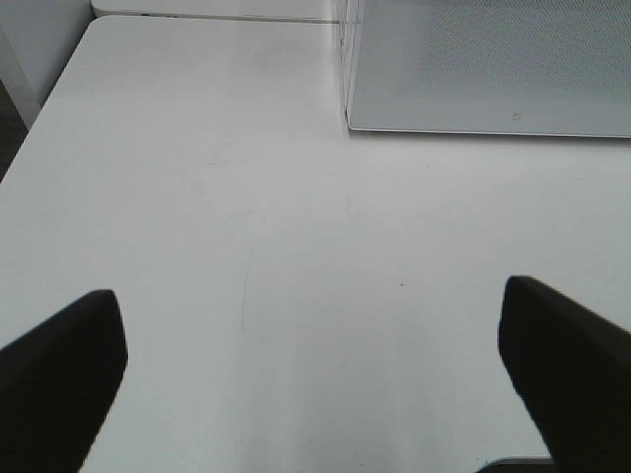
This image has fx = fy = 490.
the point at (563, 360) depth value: 9.8 cm.
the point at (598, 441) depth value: 8.7 cm.
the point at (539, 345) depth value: 10.5 cm.
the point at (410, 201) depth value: 49.5 cm.
